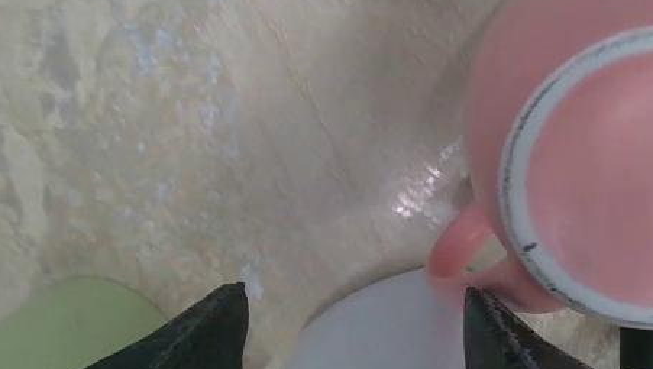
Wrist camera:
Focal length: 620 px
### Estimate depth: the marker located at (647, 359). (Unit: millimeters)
197

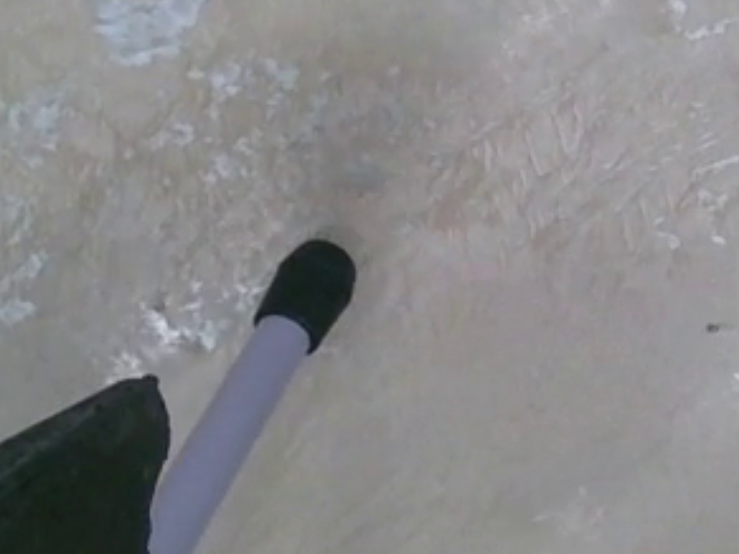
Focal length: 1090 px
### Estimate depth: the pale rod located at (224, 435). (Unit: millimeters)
245

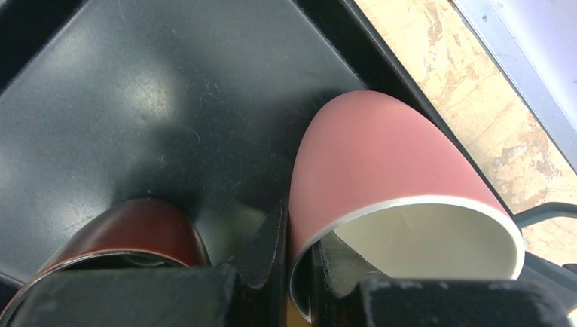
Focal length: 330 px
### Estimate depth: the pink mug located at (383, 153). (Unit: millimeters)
105

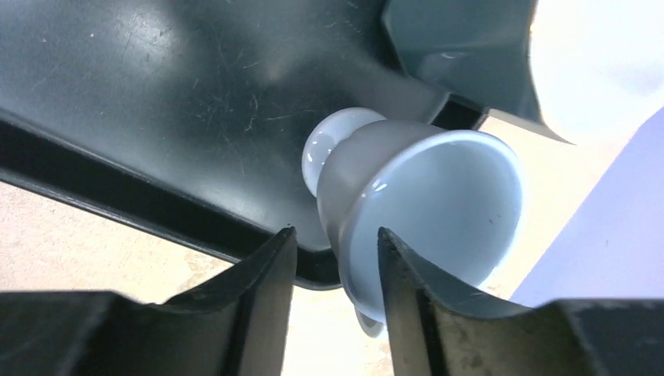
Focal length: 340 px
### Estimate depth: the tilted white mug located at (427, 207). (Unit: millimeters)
178

